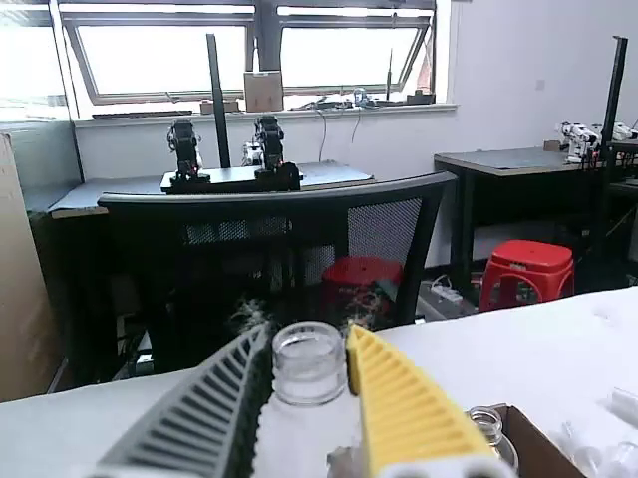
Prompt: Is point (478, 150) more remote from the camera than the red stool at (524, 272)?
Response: yes

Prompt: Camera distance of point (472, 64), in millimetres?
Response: 2262 mm

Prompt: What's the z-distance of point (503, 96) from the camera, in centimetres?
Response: 232 cm

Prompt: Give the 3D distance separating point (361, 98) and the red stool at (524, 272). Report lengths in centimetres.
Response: 119 cm

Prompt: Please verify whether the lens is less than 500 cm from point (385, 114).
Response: yes

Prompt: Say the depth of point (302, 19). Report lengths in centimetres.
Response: 220 cm

